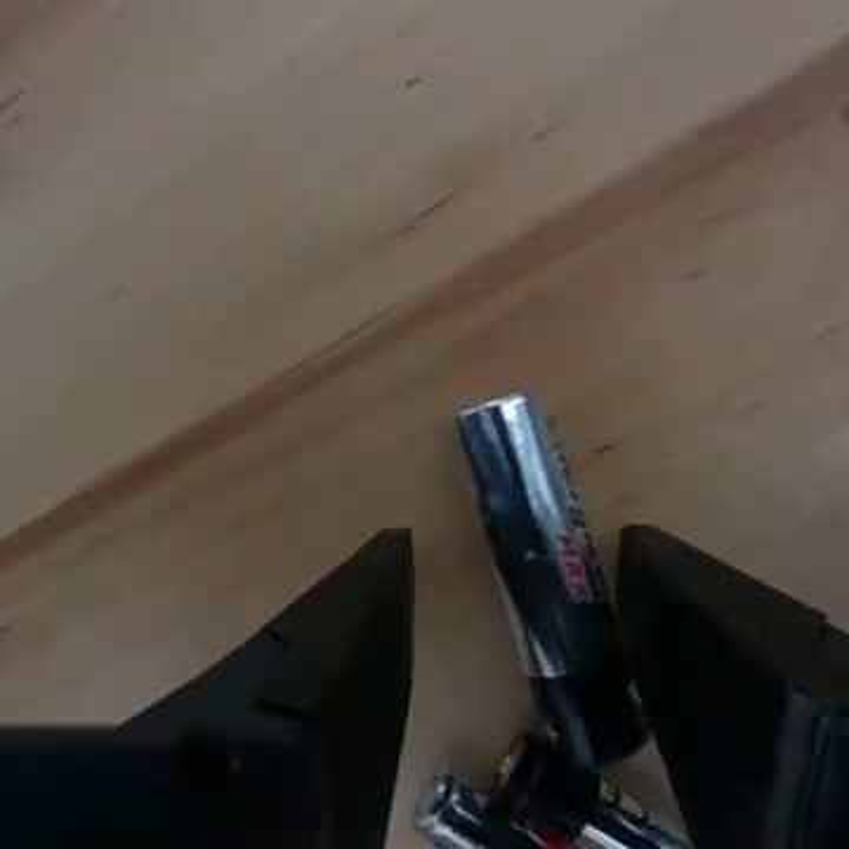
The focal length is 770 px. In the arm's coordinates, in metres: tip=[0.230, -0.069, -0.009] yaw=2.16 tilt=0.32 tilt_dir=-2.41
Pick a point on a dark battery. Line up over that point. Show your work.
Dark battery: pixel (562, 611)
Spot straight below the gripper: (509, 564)
Gap right in the picture ≈ 0.006 m
Gap up in the picture ≈ -0.004 m
Picture right, in the arm's axes = (cos(yaw), sin(yaw)) = (cos(2.16), sin(2.16)) = (-0.556, 0.831)
Picture up, in the arm's axes = (-sin(yaw), cos(yaw)) = (-0.831, -0.556)
Move = gap right × picture right + gap up × picture up = 0.006 × (-0.556, 0.831) + (-0.004) × (-0.831, -0.556) = (0.000, 0.007) m
Goal = tip + move = (0.230, -0.069) + (0.000, 0.007) = (0.230, -0.062) m
Distance to move = √(0.000² + 0.007²) = 0.007 m
Lined up before moving (within 0.02 m)? 0.007 < 0.02, so yes
